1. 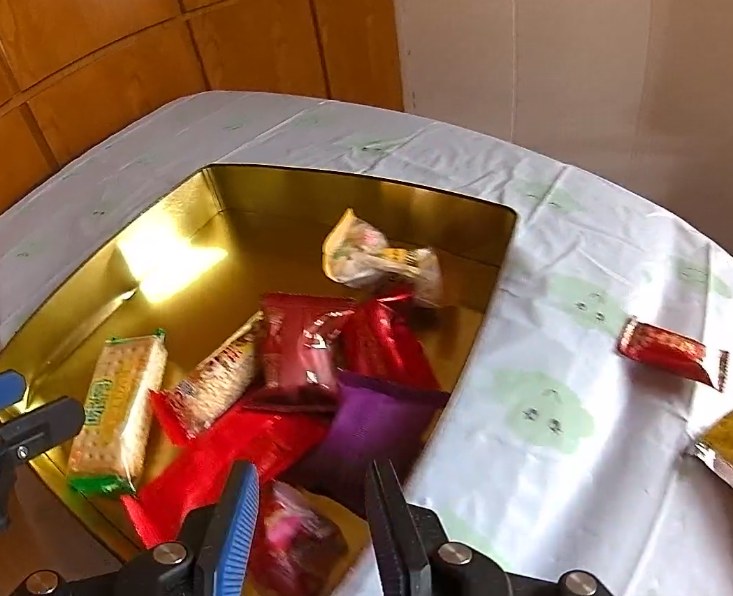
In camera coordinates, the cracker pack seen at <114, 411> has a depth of 8 in.
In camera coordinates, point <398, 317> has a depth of 10 in.
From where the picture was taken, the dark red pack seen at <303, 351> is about 9 in away.
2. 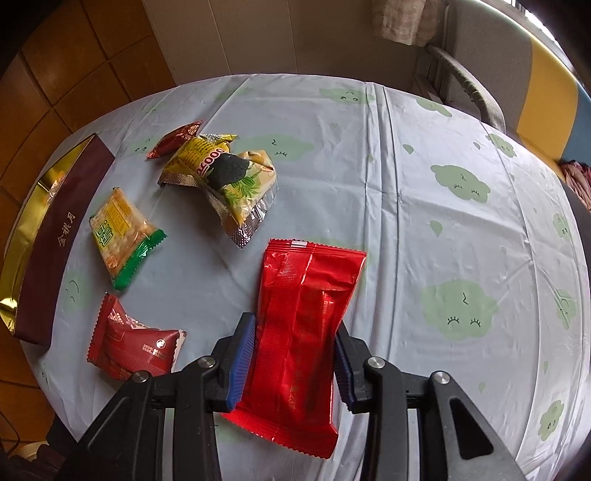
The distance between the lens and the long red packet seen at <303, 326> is 4 in.
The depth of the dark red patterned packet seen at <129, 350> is 4 in.
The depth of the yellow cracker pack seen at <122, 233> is 6 in.
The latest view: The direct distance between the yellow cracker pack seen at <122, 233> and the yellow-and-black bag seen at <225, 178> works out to 4 in.
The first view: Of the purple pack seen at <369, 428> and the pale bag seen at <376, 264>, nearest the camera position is the purple pack.
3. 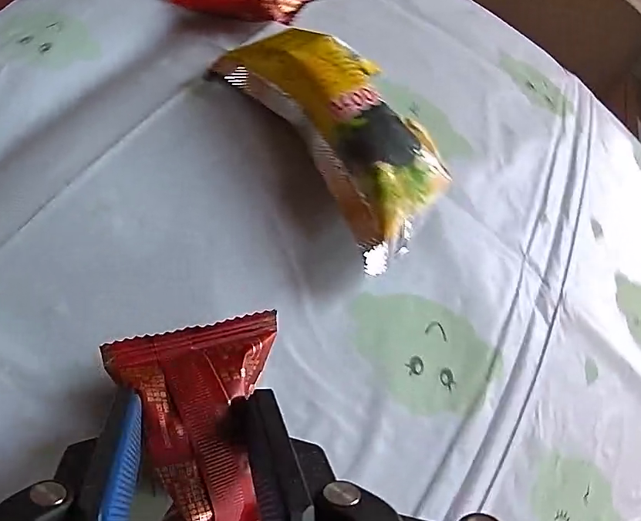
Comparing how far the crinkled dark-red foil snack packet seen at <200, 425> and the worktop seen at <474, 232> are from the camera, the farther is the worktop.
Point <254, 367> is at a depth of 5 in.
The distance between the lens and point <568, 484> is 7 in.
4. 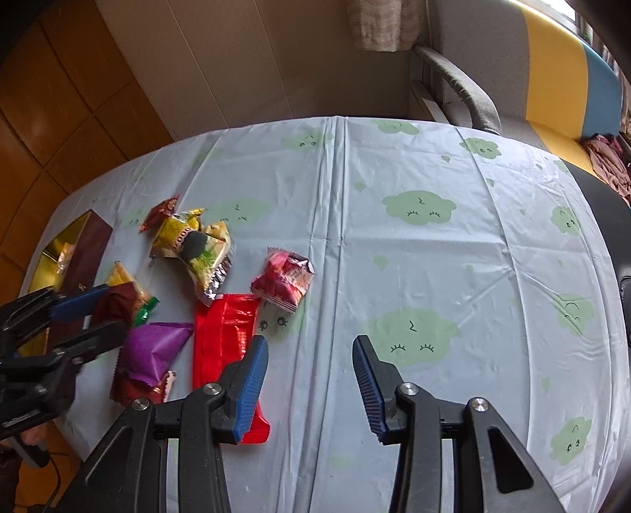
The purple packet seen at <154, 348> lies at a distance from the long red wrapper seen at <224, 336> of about 2 in.
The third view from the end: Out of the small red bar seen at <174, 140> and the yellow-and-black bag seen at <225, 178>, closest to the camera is the yellow-and-black bag.
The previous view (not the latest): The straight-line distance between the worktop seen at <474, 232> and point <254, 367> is 5 in.
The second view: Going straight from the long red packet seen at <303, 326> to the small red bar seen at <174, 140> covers 9 in.
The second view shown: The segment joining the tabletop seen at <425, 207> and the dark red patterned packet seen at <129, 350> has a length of 9 in.
